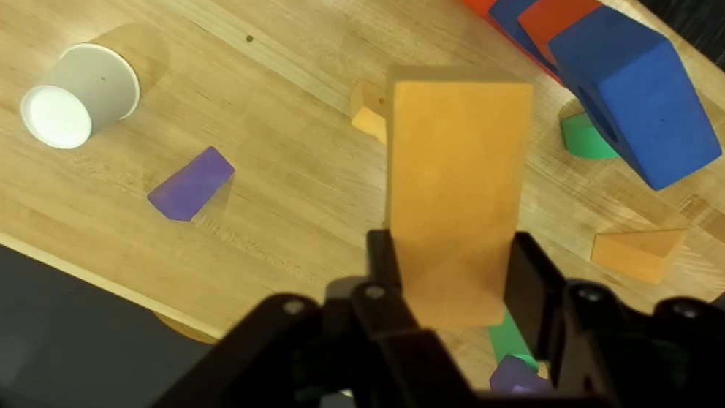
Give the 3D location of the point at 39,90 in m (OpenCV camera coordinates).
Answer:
(-0.266, -0.093, 0.437)

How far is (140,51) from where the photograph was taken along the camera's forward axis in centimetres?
50.8

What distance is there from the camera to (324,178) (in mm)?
592

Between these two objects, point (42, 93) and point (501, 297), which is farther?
point (42, 93)

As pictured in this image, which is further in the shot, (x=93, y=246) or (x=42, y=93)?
(x=93, y=246)

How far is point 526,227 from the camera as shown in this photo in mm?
625

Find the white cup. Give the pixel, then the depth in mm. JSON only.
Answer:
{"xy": [101, 86], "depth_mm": 473}

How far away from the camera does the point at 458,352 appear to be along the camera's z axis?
28.86 inches

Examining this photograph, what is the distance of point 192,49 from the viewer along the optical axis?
0.511 m

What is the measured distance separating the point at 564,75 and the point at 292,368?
26.6cm

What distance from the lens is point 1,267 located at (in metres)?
1.840

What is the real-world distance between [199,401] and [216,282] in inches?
23.98

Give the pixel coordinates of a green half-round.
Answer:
[587,137]

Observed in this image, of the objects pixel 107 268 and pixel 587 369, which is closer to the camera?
pixel 587 369

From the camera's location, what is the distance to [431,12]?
495 millimetres

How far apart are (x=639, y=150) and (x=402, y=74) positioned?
0.562 ft

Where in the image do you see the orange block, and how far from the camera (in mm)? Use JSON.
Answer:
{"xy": [460, 193], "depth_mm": 158}

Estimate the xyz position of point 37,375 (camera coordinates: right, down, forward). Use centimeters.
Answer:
(-128.6, 67.9, 210.1)

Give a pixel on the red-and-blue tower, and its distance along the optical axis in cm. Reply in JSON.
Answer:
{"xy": [617, 68], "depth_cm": 25.0}

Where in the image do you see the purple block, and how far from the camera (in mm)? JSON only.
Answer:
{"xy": [191, 185], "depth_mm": 561}

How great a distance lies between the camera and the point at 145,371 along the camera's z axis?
210.7 cm
